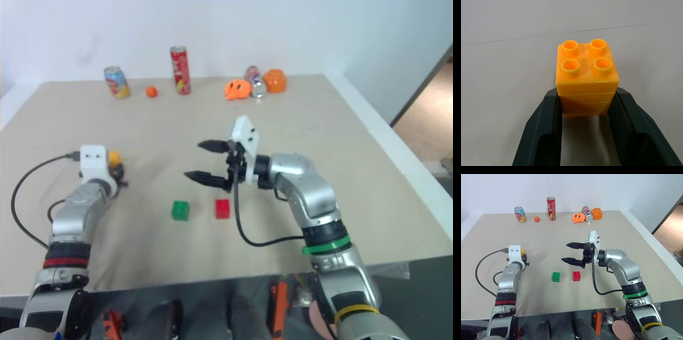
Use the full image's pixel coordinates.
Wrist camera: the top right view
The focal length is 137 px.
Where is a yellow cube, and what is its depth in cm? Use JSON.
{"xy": [587, 77], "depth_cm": 6.9}
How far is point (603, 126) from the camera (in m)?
0.085
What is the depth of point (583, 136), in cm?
8.3
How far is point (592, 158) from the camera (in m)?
0.077
